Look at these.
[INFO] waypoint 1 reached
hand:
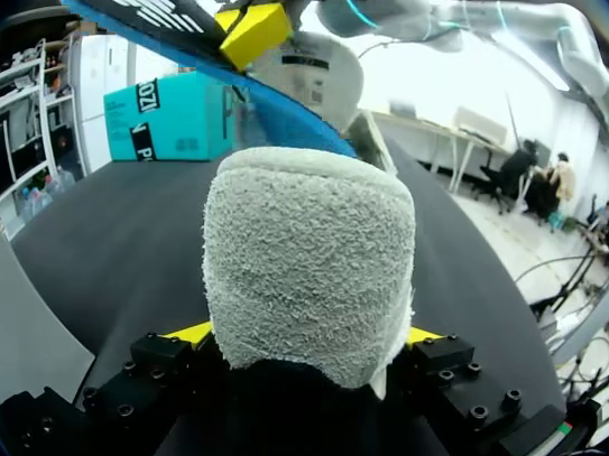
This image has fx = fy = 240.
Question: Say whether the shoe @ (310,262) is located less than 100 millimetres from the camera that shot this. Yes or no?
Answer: yes

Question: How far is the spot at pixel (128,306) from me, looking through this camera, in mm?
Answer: 128

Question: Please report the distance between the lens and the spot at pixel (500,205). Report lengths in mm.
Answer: 2345

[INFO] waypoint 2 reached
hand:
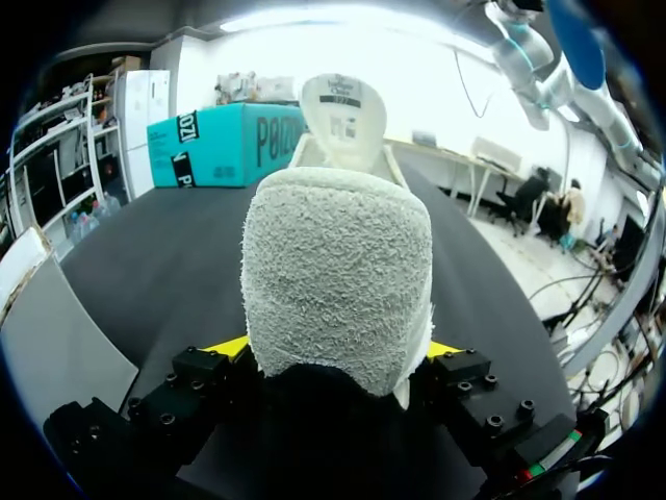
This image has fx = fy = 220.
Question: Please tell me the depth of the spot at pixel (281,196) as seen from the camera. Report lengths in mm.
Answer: 60

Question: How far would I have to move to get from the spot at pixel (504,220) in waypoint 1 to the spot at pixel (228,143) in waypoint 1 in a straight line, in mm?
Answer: 3110

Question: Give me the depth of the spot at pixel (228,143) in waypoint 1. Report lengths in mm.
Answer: 419

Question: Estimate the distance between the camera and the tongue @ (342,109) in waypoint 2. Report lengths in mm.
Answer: 121

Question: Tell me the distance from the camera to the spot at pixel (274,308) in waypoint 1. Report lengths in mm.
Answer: 60

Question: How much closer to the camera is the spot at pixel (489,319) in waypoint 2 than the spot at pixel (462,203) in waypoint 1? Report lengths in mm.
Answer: 2139

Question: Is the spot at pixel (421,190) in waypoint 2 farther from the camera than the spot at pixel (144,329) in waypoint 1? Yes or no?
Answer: yes

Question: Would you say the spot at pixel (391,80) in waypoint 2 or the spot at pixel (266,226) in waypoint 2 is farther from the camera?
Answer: spot at pixel (391,80) in waypoint 2

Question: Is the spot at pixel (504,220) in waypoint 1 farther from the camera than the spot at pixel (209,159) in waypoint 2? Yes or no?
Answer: yes

